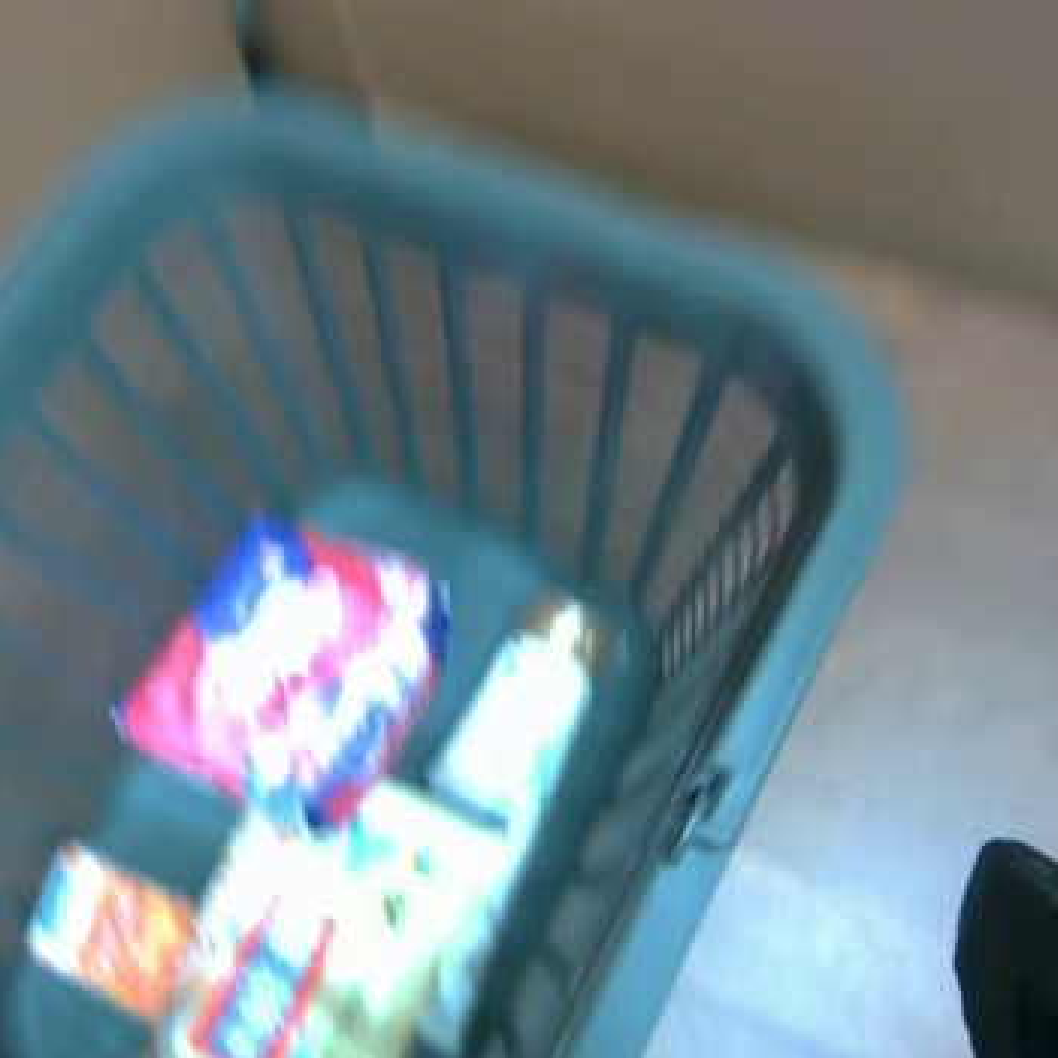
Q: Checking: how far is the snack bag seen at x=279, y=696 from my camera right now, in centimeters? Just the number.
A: 46.1
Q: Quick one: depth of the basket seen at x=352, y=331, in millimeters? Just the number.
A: 440
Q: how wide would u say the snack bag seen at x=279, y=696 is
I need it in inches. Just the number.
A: 4.8
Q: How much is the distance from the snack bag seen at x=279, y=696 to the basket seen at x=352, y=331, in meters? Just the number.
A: 0.172
